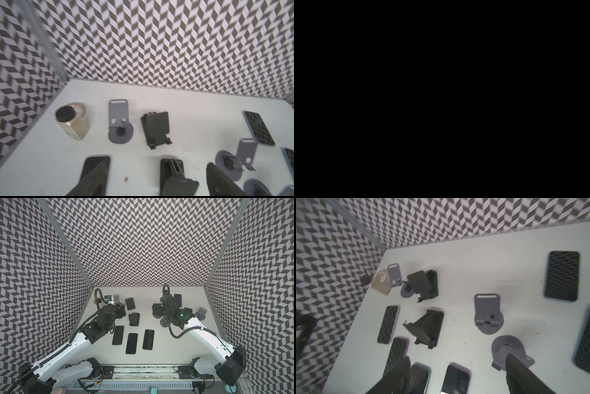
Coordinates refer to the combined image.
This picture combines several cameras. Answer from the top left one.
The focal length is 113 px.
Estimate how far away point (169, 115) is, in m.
0.473
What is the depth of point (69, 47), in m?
0.473
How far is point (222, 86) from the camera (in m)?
0.600
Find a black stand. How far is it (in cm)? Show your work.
Location: (156, 128)
Edge pixels: (153, 112), (160, 144)
Size in pixels = sqrt((160 - 153)^2 + (144 - 112)^2) = 33 px
True size ≈ 10.0 cm
Distance = focal length * true size / size in pixels = 113 * 10.0 / 33 = 34.2 cm
